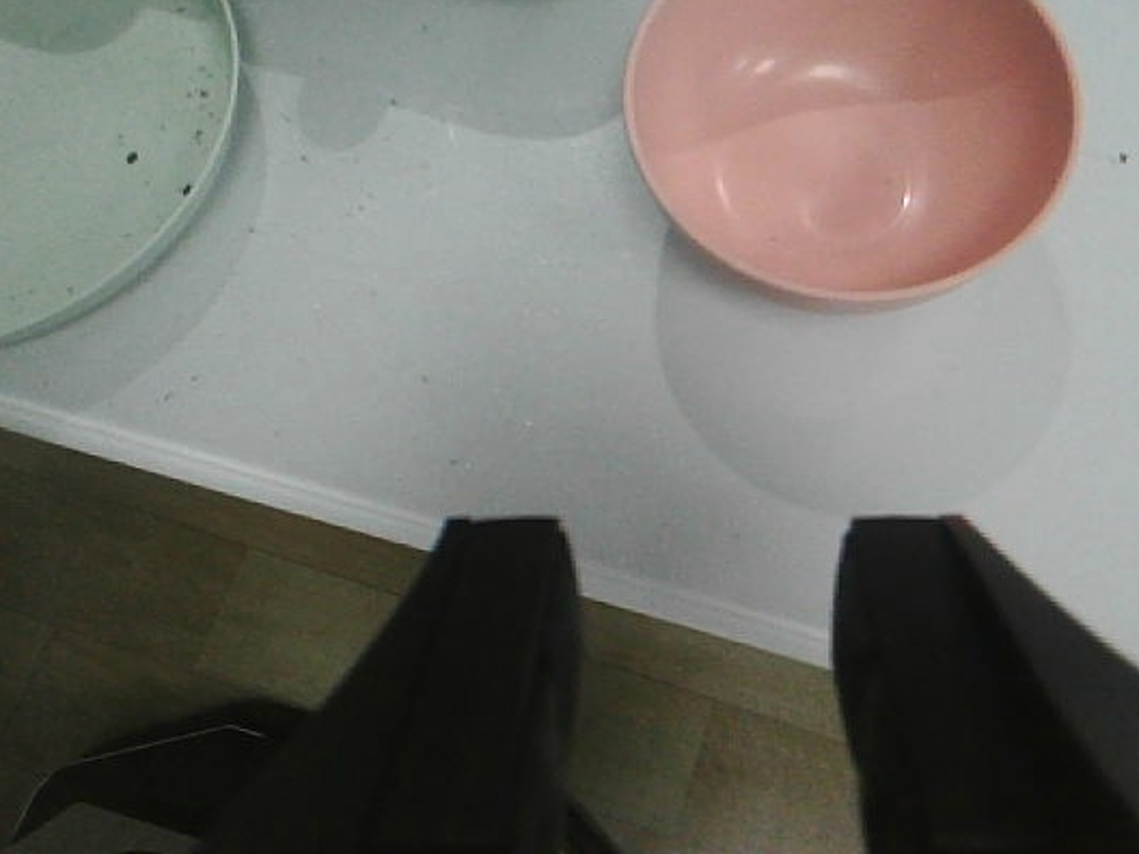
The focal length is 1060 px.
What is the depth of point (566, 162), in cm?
37.4
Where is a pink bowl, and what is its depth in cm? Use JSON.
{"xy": [853, 93], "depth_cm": 36.8}
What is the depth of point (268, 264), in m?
0.359
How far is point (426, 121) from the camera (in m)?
0.379
